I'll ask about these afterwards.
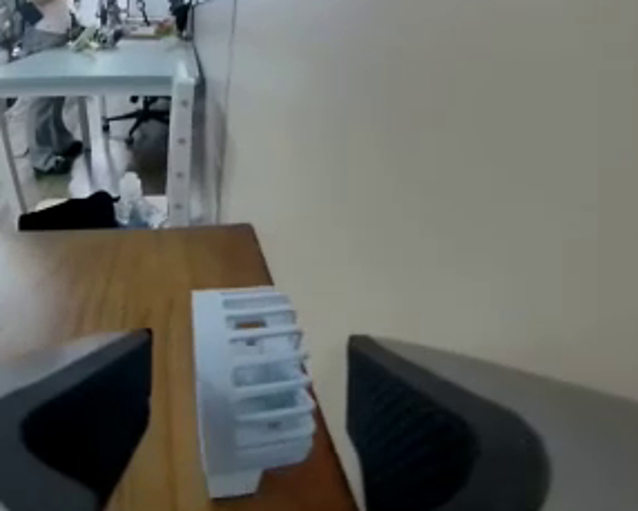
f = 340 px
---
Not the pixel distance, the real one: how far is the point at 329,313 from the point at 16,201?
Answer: 1365 mm.
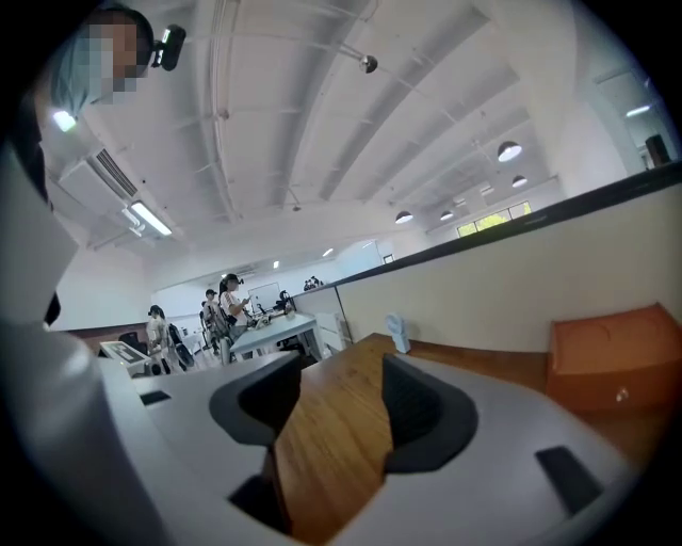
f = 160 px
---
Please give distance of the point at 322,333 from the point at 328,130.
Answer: 3346 mm.
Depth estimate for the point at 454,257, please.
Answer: 336 mm.
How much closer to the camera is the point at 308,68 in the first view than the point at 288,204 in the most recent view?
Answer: 3462 mm.
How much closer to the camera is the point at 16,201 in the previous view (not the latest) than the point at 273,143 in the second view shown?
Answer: 1288 mm.
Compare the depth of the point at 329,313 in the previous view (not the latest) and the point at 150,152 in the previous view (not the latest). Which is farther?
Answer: The point at 150,152 in the previous view (not the latest).
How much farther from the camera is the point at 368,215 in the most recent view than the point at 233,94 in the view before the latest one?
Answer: 4756 mm.
